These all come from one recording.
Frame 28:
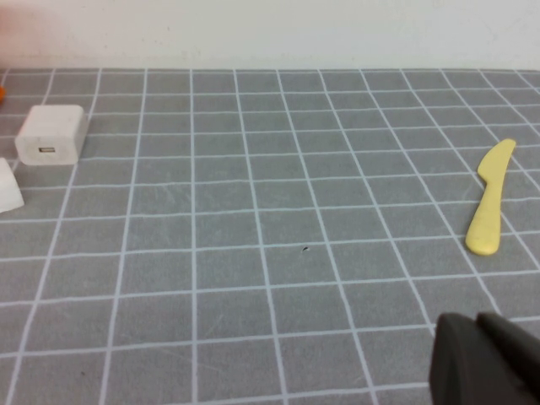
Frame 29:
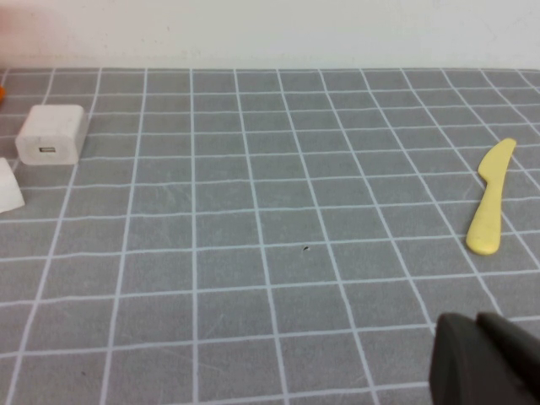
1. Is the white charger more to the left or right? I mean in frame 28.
left
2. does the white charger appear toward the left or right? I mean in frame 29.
left
